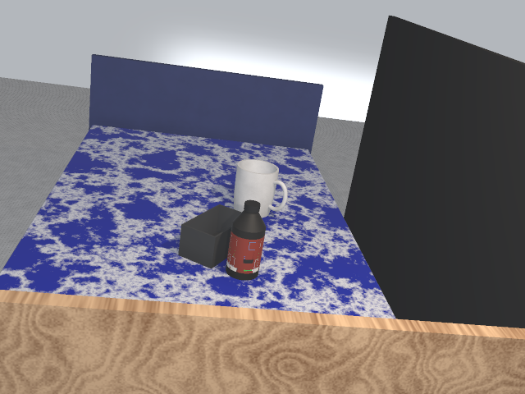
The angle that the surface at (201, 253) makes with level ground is 90°.
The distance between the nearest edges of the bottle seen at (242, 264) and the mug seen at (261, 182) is 0.221 metres.
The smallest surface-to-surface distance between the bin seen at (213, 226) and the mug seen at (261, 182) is 0.117 metres.
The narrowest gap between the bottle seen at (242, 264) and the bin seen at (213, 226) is 0.018 metres.
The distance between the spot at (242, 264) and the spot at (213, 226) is 0.183 metres.
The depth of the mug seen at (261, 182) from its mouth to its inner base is 0.109 metres.
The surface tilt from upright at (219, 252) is 0°.
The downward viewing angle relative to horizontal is 22°.
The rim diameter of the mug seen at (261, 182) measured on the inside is 0.090 metres.
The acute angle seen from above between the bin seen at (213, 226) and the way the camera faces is 25°.
